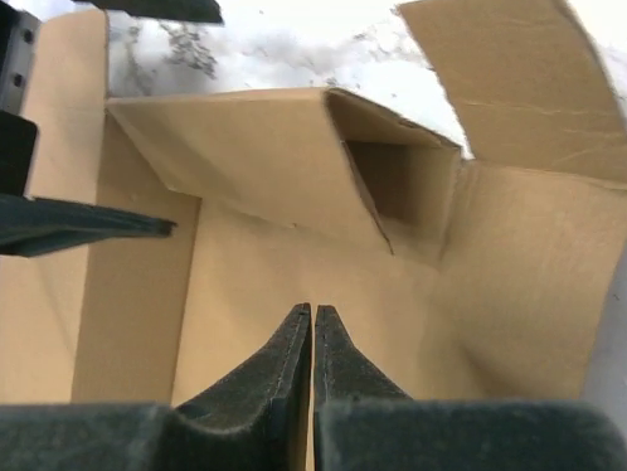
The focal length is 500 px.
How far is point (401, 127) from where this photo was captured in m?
0.166

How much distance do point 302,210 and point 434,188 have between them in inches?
1.98

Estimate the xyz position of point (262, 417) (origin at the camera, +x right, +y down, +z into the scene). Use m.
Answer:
(-0.007, 0.025, 0.068)

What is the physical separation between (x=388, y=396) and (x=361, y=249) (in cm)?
13.7

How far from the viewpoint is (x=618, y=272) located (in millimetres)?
143

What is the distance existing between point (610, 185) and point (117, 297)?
0.805 feet

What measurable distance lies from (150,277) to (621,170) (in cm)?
24.3

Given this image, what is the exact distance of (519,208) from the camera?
15.5cm

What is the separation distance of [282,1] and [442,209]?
0.510ft

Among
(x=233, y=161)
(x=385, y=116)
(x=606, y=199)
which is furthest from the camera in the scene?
(x=233, y=161)

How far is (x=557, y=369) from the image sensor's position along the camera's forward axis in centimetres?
14.3

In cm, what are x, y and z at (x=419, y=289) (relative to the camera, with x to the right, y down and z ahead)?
(4.1, 2.1, 18.8)

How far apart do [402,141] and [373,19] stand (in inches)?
2.66

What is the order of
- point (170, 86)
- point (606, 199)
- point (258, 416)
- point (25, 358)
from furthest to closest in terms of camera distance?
point (170, 86) → point (25, 358) → point (606, 199) → point (258, 416)

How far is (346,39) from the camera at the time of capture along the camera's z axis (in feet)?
0.754

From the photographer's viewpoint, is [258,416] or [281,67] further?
[281,67]

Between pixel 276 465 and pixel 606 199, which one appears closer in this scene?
pixel 276 465

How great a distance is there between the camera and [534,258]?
14.9 centimetres

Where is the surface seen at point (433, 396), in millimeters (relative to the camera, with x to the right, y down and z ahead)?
(45, 60, 179)

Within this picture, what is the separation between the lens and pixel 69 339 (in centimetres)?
27.5

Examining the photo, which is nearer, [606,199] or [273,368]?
[273,368]

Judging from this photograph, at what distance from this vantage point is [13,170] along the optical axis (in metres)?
0.221

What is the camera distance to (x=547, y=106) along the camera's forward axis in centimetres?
13.2
